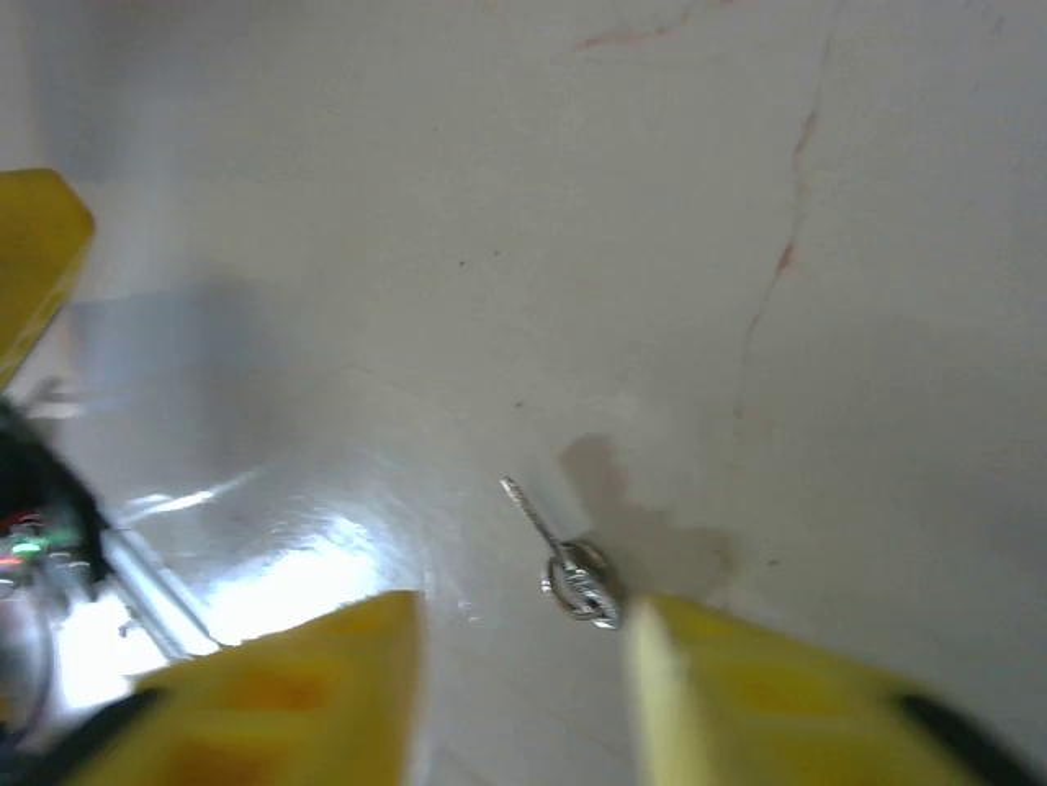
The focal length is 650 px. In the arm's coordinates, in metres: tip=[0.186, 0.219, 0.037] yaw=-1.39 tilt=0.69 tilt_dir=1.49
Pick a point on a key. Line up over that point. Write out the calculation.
Key: at (565, 560)
Spot straight below the gripper: (627, 545)
Error right in the image: about -0.013 m
Error up in the image: about -0.008 m
Image right, in the arm's axes = (cos(yaw), sin(yaw)) = (cos(-1.39), sin(-1.39)) = (0.180, -0.984)
Image up, in the arm's axes = (-sin(yaw), cos(yaw)) = (0.984, 0.180)
Move = error right * image right + error up * image up = -0.013 * (0.180, -0.984) + (-0.008) * (0.984, 0.180) = (-0.010, 0.011) m
Target = tip + move = (0.186, 0.219) + (-0.010, 0.011) = (0.176, 0.230) m
Length of the move = sqrt((-0.010)^2 + 0.011^2) = 0.015 m
Lined up to begin with (within 0.02 m)? 0.015 < 0.02, so yes
